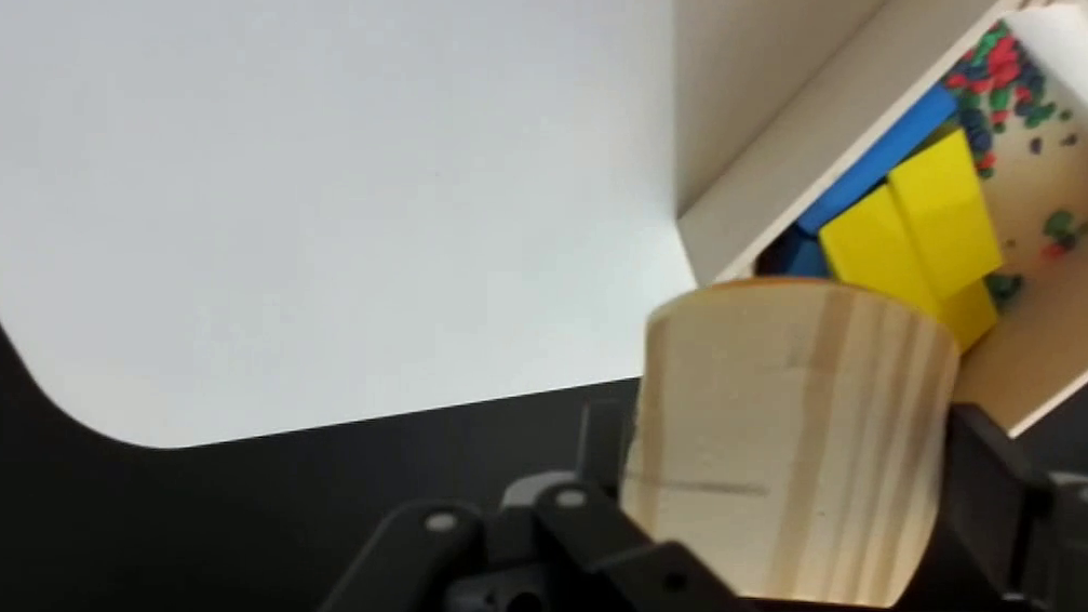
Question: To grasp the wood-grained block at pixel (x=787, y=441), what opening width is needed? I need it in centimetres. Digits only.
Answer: 6.3

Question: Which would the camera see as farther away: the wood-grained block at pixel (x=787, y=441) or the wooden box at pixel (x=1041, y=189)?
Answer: wooden box

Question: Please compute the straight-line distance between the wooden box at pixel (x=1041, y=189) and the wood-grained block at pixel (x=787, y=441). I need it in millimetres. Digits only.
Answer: 208

